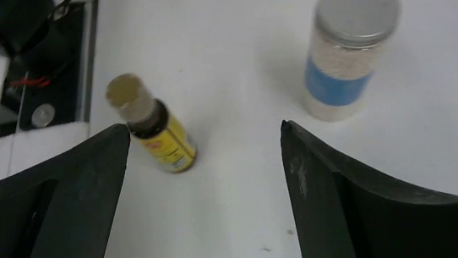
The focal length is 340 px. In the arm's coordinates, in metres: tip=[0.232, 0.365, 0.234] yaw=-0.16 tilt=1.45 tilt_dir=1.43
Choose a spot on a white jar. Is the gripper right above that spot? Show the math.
White jar: at (358, 10)
Spot straight below the gripper: (238, 221)
Offset right in the picture ≈ 0.100 m
Offset up in the picture ≈ 0.106 m
Picture right, in the arm's axes = (cos(yaw), sin(yaw)) = (cos(-0.16), sin(-0.16)) = (0.987, -0.159)
Picture up, in the arm's axes = (-sin(yaw), cos(yaw)) = (0.159, 0.987)
Move = offset right × picture right + offset up × picture up = 0.100 × (0.987, -0.159) + 0.106 × (0.159, 0.987) = (0.116, 0.089) m
Goal = tip + move = (0.232, 0.365) + (0.116, 0.089) = (0.348, 0.454) m
Distance to move = √(0.116² + 0.089²) = 0.146 m
Lined up (within 0.02 m)? 0.146 ≥ 0.02, so no
